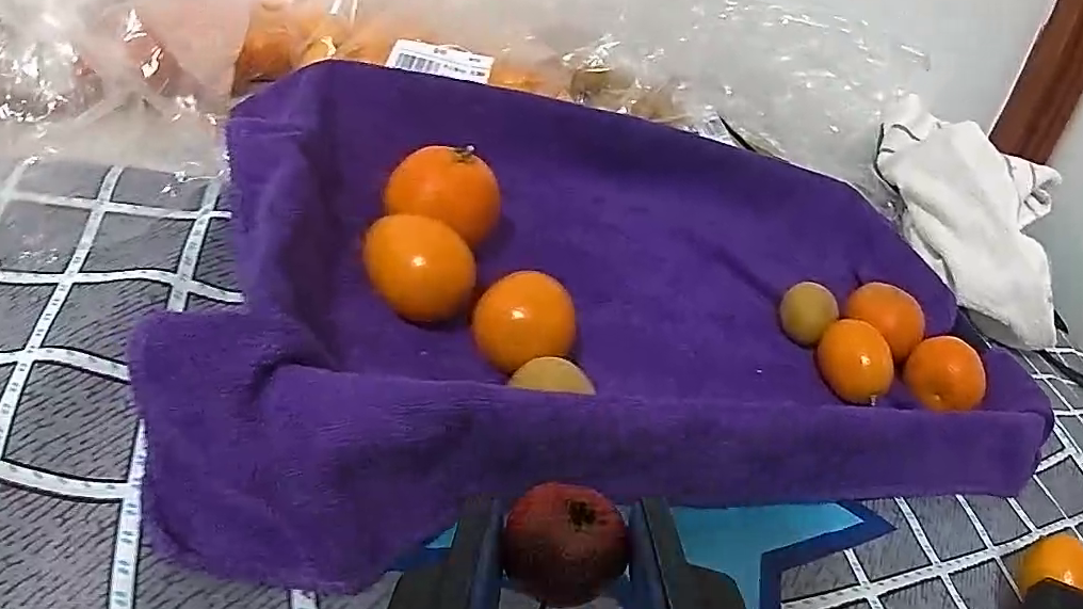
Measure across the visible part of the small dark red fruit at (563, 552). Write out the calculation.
True span ≈ 2.2 cm
Opposite edges: (553, 606), (577, 486)
Apparent span = √((577 − 553)² + (606 − 486)²) = 122 px
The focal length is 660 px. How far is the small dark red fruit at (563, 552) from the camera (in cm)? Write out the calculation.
Distance = focal length × true span / apparent span = 660 × 2.2 / 122 = 11.9 cm
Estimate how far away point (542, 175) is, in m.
0.313
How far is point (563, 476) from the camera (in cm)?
16.2
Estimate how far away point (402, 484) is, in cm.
14.0
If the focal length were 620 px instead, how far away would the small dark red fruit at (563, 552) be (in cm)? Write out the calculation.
Distance = focal length × true span / apparent span = 620 × 2.2 / 122 = 11.2 cm
